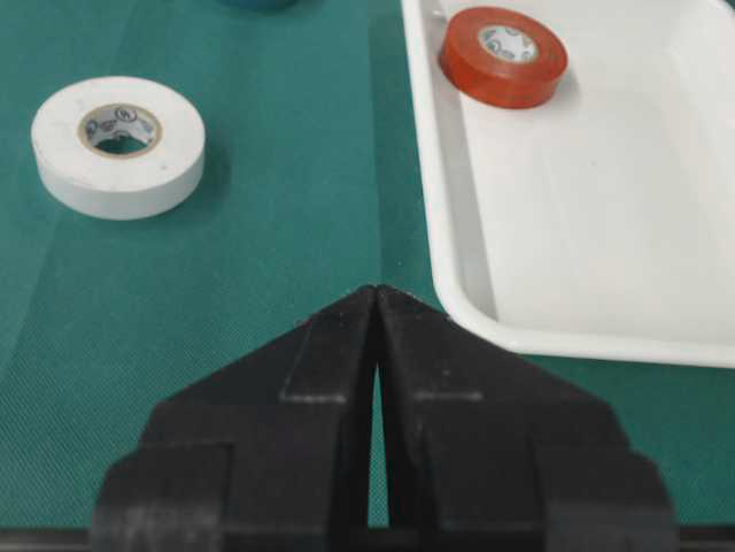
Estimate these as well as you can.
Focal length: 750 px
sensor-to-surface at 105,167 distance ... 12.6 inches
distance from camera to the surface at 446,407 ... 3.3 inches
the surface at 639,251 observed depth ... 15.2 inches
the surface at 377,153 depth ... 15.3 inches
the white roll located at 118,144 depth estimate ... 13.9 inches
